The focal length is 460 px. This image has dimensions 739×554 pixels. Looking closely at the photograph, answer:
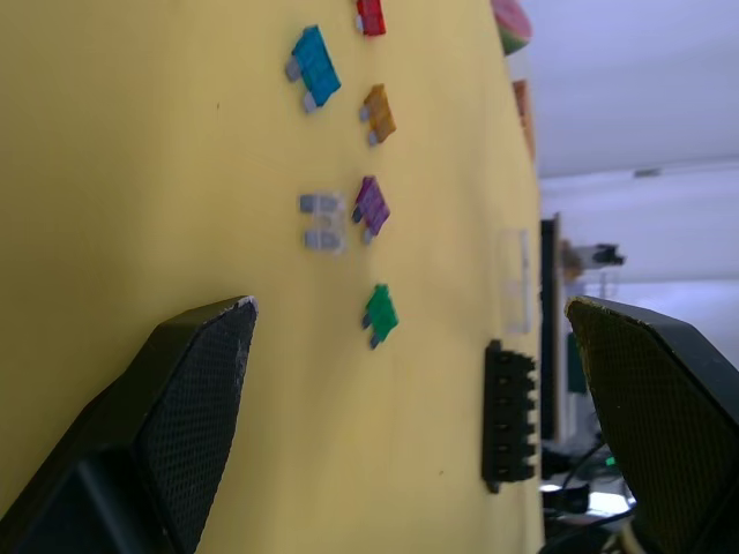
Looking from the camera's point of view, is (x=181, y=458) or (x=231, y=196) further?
(x=231, y=196)

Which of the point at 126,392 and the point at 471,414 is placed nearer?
the point at 126,392

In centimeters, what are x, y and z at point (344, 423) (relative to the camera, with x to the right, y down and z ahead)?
(-0.8, 4.5, 14.3)

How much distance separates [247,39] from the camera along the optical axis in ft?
0.356

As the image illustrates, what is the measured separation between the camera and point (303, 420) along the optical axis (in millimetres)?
120

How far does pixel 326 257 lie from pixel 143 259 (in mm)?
64

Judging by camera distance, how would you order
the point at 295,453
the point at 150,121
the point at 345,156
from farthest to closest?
the point at 345,156
the point at 295,453
the point at 150,121

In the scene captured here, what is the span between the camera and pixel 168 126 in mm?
87

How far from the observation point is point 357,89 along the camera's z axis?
0.165 metres

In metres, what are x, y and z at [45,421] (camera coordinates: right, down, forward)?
(-0.047, 0.021, 0.065)

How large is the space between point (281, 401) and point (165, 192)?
0.056 metres

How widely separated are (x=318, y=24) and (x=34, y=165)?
0.102m

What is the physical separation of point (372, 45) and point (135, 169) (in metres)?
0.130

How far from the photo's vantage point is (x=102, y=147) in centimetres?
7.5

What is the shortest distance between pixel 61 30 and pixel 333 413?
0.362 ft

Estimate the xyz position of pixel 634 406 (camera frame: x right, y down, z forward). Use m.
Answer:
(0.045, 0.021, 0.075)

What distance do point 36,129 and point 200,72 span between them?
0.125ft

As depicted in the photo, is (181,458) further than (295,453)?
No

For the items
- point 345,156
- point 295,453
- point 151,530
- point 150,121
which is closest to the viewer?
point 151,530

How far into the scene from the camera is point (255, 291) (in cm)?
10.7

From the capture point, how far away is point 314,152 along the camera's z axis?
13.6cm

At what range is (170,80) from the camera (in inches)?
3.47

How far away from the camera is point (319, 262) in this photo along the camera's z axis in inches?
5.31
